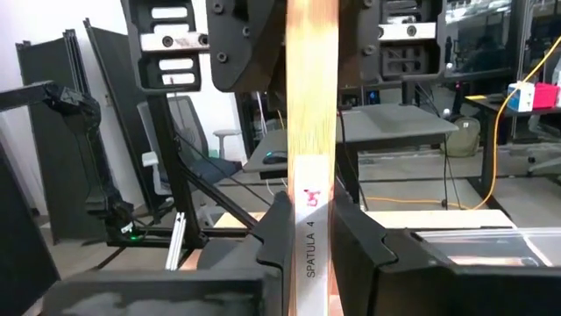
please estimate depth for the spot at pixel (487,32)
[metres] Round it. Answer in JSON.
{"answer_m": 3.7}
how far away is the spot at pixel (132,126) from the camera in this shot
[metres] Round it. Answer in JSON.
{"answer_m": 2.7}
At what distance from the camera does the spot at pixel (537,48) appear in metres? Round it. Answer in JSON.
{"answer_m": 3.3}
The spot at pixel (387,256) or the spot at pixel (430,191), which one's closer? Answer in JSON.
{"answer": "spot at pixel (387,256)"}
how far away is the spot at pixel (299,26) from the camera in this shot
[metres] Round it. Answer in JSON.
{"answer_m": 0.1}
